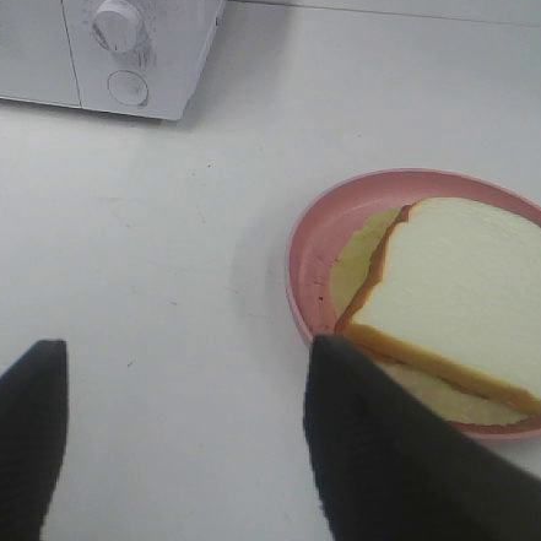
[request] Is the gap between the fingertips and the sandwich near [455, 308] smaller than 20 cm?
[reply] no
